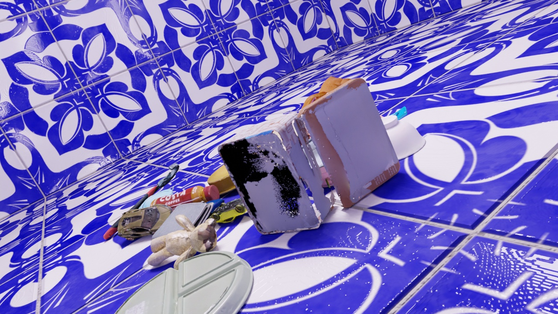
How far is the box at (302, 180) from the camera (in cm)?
82.4
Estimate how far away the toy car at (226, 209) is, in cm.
79.5
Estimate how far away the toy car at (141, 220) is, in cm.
92.5
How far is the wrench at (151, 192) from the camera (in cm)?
109.0
